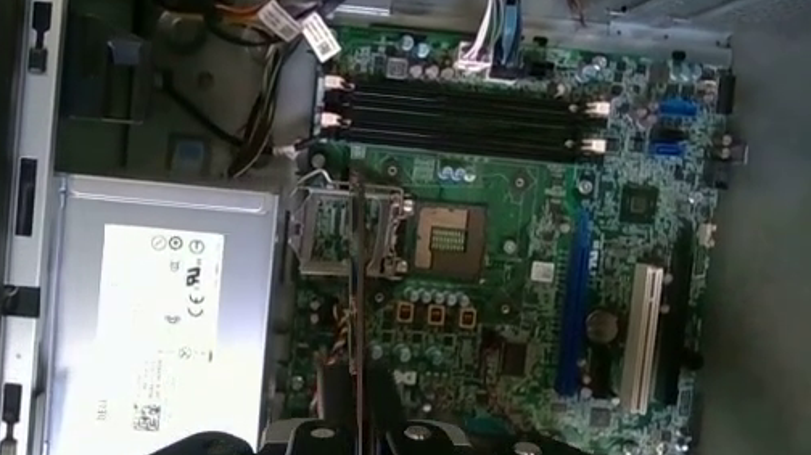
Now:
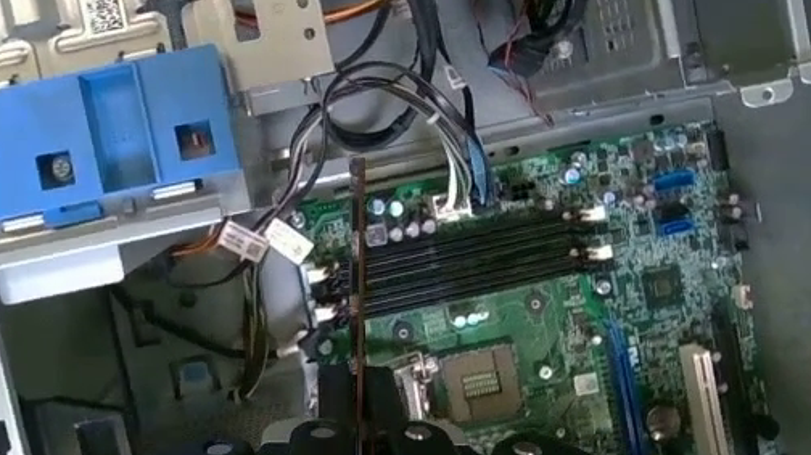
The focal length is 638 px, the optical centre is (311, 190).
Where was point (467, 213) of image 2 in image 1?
[486, 69]
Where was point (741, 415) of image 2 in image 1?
[673, 342]
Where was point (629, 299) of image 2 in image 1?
[605, 206]
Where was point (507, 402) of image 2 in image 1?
[467, 265]
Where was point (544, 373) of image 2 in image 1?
[508, 248]
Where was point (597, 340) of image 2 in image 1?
[566, 230]
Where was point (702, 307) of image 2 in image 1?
[668, 235]
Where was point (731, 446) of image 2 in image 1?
[655, 364]
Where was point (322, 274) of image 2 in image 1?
[339, 83]
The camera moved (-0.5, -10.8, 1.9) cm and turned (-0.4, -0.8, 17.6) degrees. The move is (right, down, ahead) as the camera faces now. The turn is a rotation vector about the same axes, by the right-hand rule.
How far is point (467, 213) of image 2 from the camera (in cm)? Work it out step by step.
In image 1: (486, 69)
Lens distortion: small
Without the rotation = (486, 69) rotated by (0.4, 0.8, -17.6) degrees = (450, 15)
Parallax in y = 15 - 213 = -198 px
Pixels from centre = 15 - 190 = -175 px
Depth = (focal length · move down - pixels from centre · move ahead) / parallax = (638 · (-10.8) - (-175) · 1.9) / (-198) = (-6890.4 - (-332.5)) / (-198) = -6557.9 / (-198) = 33.1 cm
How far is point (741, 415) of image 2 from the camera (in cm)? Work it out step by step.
In image 1: (673, 342)
Lens distortion: small
Without the rotation = (673, 342) rotated by (0.4, 0.8, -17.6) degrees = (713, 220)
Parallax in y = 220 - 415 = -195 px
Pixels from centre = 220 - 190 = 30 px
Depth = (focal length · move down - pixels from centre · move ahead) / parallax = (638 · (-10.8) - 30 · 1.9) / (-195) = (-6890.4 - 57) / (-195) = -6947.4 / (-195) = 35.6 cm
